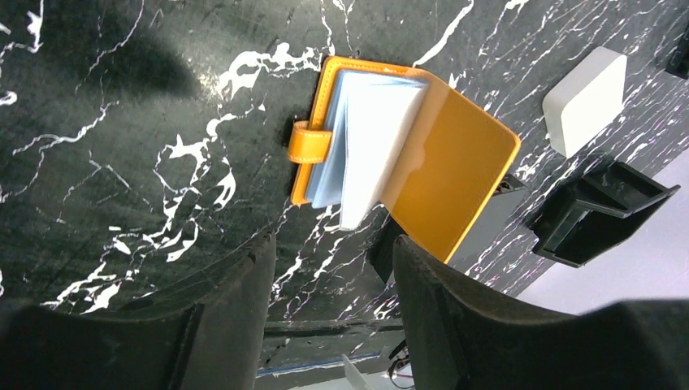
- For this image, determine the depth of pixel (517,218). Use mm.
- Close to 494 mm.
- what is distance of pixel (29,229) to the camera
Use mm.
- Its depth is about 175 mm.
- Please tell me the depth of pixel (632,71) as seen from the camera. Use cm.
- 37.0 cm or so.
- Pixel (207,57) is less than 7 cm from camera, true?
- no
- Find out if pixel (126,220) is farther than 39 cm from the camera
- no
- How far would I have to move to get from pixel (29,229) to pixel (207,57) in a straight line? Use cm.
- About 12.6 cm.
